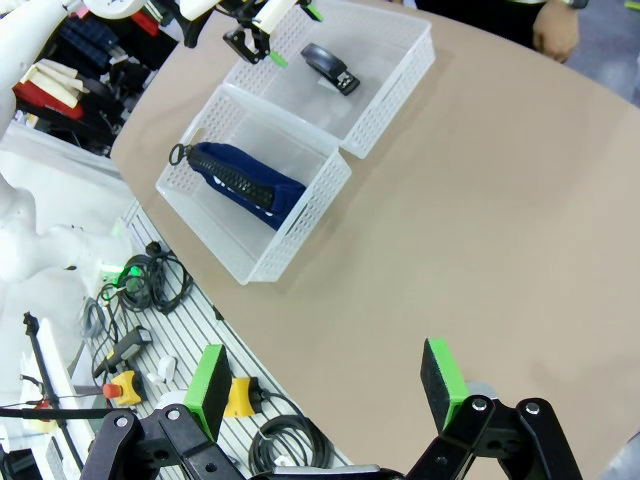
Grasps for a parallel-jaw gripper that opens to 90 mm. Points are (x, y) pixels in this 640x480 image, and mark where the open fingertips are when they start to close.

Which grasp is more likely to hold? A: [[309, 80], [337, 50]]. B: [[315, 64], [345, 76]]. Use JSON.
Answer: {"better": "A", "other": "too_narrow"}

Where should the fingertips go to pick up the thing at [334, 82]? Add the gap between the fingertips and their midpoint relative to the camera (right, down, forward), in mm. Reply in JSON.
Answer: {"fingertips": [[313, 85], [344, 54]], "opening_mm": 73, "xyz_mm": [15, -284, 534]}

